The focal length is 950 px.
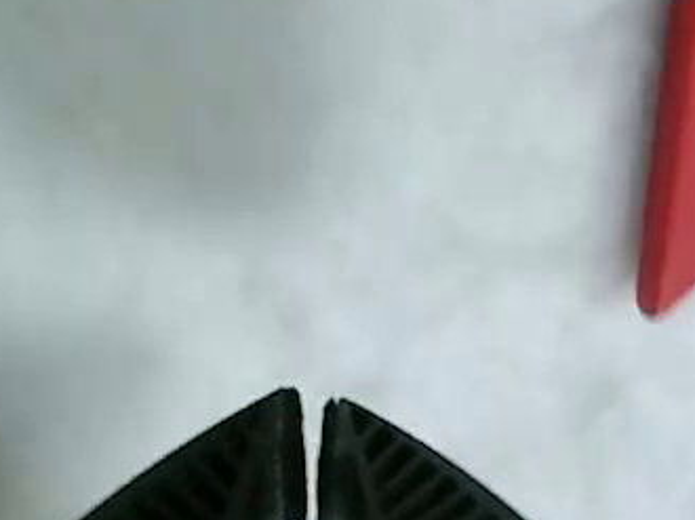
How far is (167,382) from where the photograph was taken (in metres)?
0.153

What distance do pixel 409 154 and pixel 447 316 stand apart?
1.07 inches

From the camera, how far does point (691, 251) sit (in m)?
0.140

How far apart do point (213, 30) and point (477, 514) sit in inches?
3.02

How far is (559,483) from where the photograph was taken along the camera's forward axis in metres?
0.163

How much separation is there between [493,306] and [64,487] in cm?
7.7

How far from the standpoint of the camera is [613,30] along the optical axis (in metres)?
0.140

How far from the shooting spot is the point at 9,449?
155mm

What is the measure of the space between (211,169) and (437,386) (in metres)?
0.051

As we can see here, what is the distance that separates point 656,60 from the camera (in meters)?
0.142

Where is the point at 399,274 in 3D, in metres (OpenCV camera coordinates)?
(0.008, 0.002, 0.150)

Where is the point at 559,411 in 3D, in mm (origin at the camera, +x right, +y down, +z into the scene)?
(36, 26, 159)

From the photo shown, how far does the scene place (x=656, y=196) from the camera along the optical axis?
0.466 feet

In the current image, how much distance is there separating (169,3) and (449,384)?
0.073m

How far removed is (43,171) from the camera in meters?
0.141

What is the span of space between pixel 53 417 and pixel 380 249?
0.060 metres

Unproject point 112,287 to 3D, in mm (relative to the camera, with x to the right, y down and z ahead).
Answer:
(-36, 4, 147)

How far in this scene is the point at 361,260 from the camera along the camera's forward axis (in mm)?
148
